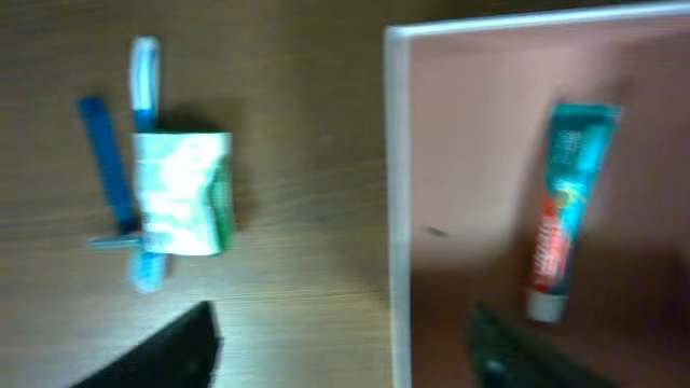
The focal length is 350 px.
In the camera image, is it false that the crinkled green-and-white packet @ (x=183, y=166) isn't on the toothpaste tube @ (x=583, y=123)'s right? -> No.
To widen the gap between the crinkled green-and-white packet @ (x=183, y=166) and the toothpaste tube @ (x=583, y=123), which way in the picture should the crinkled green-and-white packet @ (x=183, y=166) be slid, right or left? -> Left.
